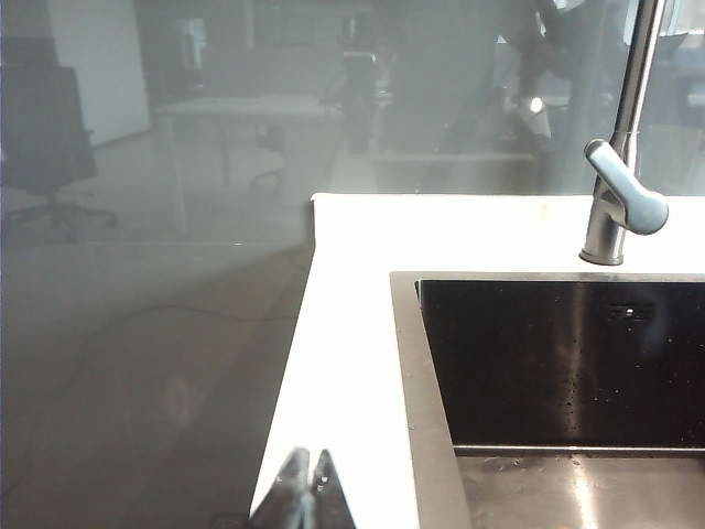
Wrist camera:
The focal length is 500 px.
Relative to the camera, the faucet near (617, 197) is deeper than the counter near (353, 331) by 7.5 cm.
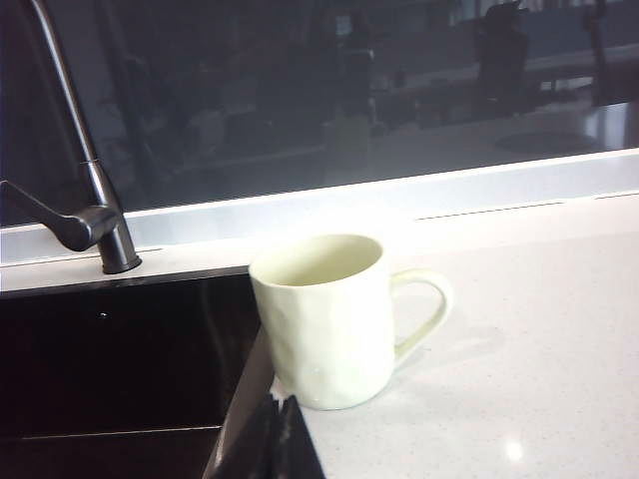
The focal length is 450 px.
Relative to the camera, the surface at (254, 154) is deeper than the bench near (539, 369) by 31.8 cm.
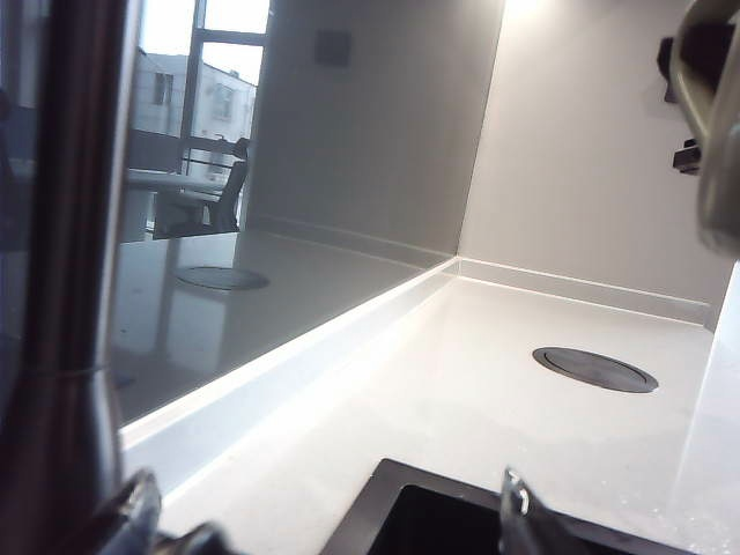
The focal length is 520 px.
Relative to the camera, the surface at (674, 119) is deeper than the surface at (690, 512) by 75.0 cm.
